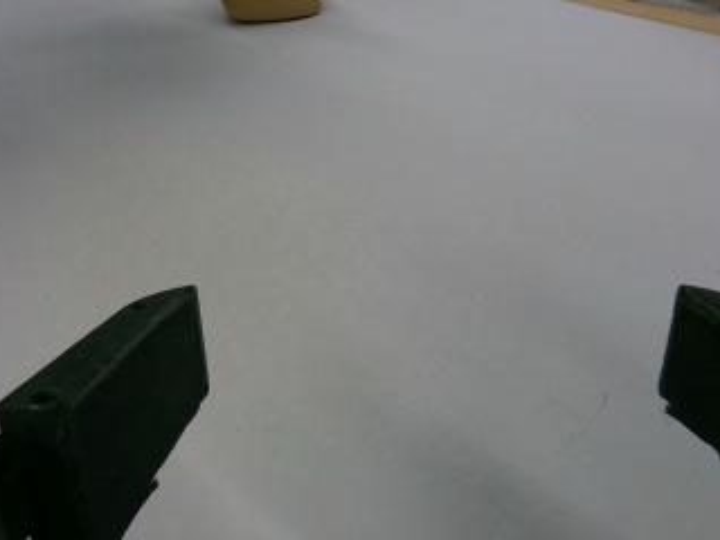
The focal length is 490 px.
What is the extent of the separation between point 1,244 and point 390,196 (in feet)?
0.560

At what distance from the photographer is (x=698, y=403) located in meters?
0.081

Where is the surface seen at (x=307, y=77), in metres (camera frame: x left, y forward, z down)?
(0.033, 0.313, -0.122)

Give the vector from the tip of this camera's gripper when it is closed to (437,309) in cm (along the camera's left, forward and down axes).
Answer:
(-1.3, 6.7, 0.8)

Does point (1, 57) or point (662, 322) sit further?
point (1, 57)

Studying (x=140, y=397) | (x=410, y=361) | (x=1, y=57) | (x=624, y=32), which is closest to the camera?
(x=140, y=397)

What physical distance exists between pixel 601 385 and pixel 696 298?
8.1cm

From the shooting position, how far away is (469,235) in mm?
204

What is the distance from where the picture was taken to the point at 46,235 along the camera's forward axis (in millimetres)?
222

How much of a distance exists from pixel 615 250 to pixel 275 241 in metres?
0.140

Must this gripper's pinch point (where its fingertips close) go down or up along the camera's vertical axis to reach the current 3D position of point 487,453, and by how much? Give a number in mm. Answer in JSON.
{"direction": "down", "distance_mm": 47}

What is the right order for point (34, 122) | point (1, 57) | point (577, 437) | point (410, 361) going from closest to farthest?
point (577, 437) → point (410, 361) → point (34, 122) → point (1, 57)

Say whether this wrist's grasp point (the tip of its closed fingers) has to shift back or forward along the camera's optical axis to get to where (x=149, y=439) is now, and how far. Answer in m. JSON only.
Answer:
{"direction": "back", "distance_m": 0.035}

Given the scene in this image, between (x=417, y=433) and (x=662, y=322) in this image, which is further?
(x=662, y=322)

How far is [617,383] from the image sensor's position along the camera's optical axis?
152 mm

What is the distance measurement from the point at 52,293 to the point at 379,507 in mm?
151

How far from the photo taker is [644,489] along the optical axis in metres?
0.130

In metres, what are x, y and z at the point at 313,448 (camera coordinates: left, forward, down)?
(0.013, 0.146, 0.053)

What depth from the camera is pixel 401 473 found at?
13.9cm

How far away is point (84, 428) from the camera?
0.207 feet

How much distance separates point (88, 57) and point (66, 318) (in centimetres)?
24.8

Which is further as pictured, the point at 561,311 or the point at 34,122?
the point at 34,122

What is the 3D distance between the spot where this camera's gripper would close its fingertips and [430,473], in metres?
0.058

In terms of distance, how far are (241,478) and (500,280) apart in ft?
0.370

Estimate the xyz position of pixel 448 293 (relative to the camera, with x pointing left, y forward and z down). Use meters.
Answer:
(-0.034, 0.183, 0.009)

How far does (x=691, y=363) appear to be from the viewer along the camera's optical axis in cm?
8.1

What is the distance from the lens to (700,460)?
0.134m
